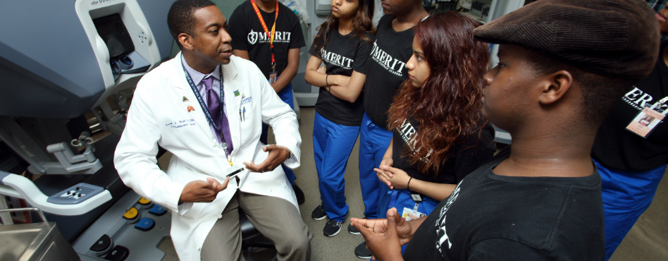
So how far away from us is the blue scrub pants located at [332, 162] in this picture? 2.07 metres from the camera.
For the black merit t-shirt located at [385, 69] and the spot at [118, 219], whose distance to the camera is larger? Looks like the spot at [118, 219].
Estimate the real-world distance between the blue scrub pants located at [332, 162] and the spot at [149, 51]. ~1.13 metres
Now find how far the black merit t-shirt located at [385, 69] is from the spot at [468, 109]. Straight line: 0.55 metres.
